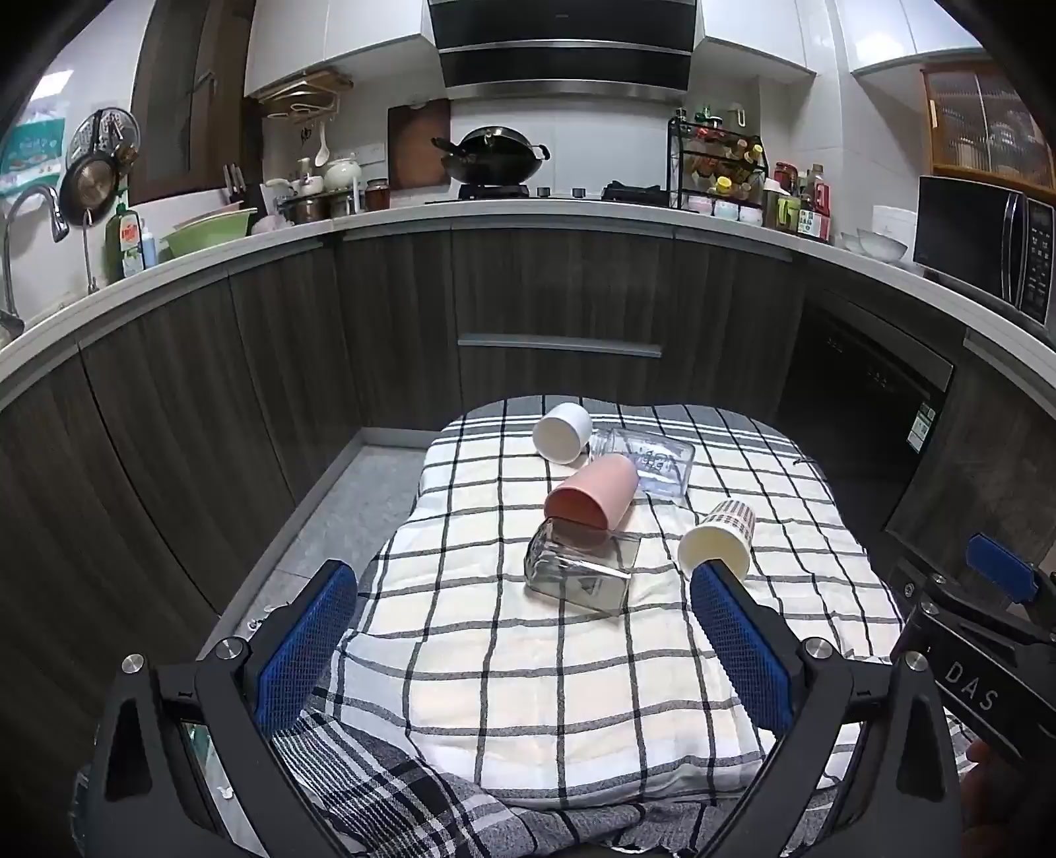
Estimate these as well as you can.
Looking through the camera, which side of the wok does the patterned paper cup near column 718, row 538 not sit on, left or right? left
Once the picture is rotated 180 degrees, which would have the larger top-origin y pixel value, the patterned paper cup near column 718, row 538 or the wok? the wok
Which should a helper touch first if told to work through the objects from left to right in this photo, the wok or the patterned paper cup near column 718, row 538? the wok
If a level laser beam moves downward across the image from its top, which of the wok or the pink cup near column 591, row 492 does it cross first? the wok
In a depth map coloured red for near and blue for far, would the white cup near column 563, row 433 be bluer than the wok? no
